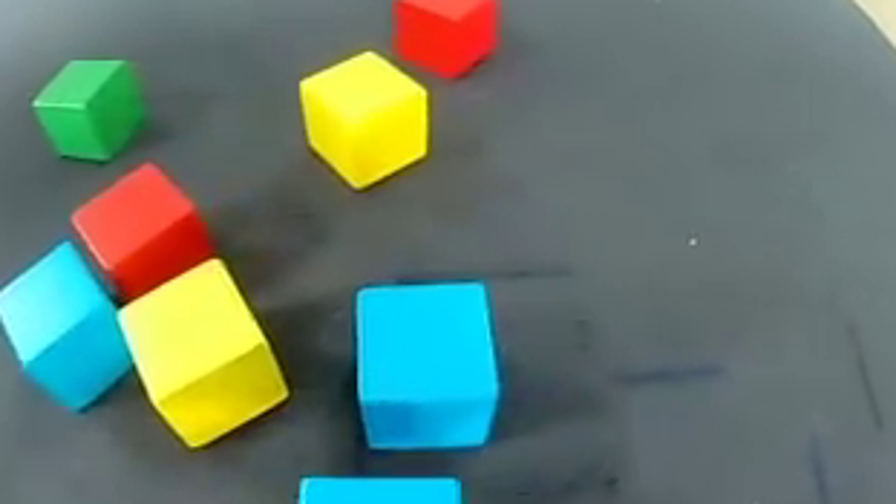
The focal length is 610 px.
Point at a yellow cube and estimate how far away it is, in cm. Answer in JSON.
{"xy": [203, 358], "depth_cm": 13.4}
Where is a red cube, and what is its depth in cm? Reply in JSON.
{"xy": [448, 15], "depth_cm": 20.5}
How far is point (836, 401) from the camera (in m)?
0.152
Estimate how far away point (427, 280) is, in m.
0.179
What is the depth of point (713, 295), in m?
0.173
